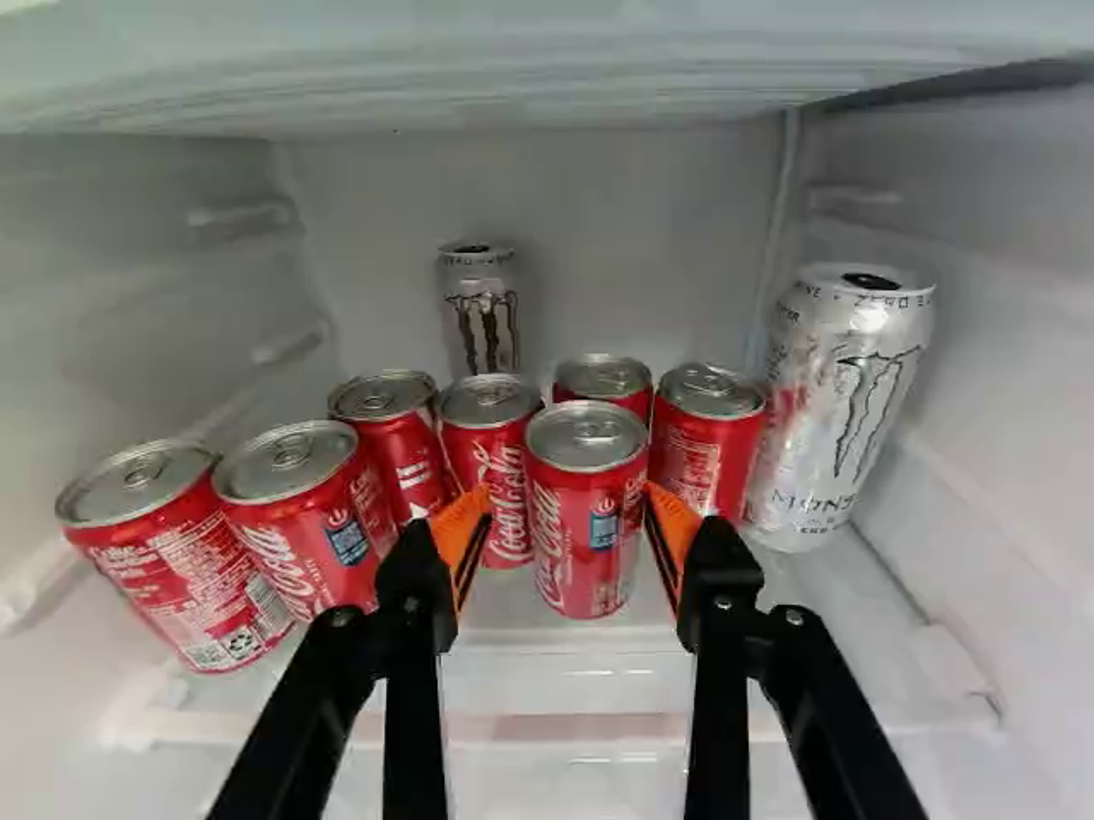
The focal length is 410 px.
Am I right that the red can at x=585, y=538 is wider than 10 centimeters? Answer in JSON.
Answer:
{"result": false}
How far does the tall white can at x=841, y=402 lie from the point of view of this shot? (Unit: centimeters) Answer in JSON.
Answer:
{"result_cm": 18.9}
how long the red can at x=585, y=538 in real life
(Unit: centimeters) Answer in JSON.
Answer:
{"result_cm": 10.4}
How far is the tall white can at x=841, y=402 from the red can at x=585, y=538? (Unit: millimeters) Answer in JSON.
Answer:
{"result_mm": 134}
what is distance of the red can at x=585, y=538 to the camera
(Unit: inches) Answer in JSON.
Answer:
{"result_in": 7.0}
